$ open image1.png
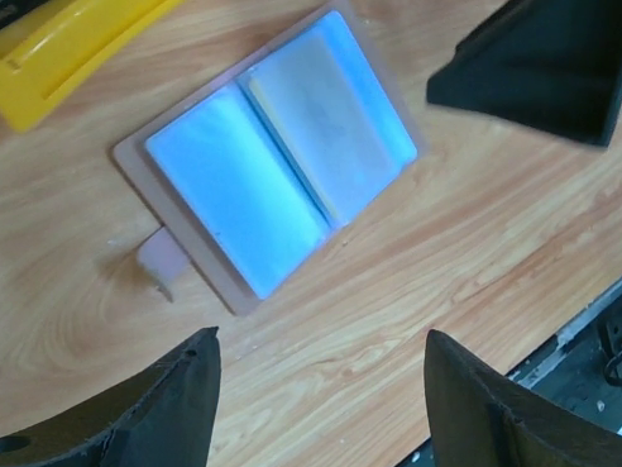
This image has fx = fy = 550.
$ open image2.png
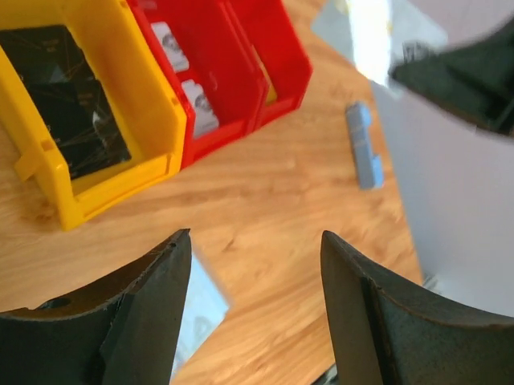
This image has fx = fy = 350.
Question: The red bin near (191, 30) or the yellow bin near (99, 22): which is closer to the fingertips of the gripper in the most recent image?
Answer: the yellow bin

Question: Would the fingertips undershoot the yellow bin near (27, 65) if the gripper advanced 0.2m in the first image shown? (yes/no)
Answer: no

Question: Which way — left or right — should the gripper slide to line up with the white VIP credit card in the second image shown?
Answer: left

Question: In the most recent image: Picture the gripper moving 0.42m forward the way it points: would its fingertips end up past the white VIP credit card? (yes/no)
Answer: yes

